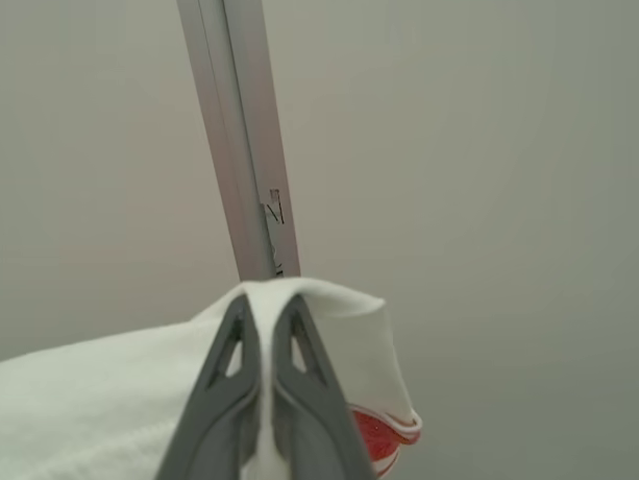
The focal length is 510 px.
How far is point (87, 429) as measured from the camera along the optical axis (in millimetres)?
120

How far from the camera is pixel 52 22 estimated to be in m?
0.439

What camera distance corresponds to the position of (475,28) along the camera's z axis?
370 mm

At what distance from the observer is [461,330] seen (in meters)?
0.480

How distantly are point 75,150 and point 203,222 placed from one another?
0.149m

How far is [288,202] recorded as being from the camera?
18.60 inches

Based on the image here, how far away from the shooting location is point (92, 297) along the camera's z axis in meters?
0.580

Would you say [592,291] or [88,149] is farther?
[88,149]

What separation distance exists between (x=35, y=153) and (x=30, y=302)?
20.9 cm

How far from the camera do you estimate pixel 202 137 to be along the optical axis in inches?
17.97

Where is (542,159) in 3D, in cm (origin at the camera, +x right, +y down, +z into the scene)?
(16.2, -5.9, 39.8)

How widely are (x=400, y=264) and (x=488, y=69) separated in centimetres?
17.2

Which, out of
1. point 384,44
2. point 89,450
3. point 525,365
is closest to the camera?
point 89,450

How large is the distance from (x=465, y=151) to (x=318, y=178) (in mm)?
120

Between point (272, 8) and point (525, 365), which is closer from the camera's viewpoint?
point (272, 8)

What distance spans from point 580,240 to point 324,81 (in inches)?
9.12

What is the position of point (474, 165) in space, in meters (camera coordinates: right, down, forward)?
(0.118, -0.057, 0.412)

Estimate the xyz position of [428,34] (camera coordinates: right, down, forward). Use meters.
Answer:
(0.076, -0.144, 0.379)

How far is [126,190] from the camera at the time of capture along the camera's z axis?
1.644 ft

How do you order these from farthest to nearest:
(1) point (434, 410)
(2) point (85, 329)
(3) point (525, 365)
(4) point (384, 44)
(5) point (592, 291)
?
(2) point (85, 329), (1) point (434, 410), (3) point (525, 365), (5) point (592, 291), (4) point (384, 44)

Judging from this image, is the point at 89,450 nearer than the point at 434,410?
Yes

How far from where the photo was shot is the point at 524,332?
1.527 feet

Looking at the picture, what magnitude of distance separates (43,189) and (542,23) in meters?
0.480
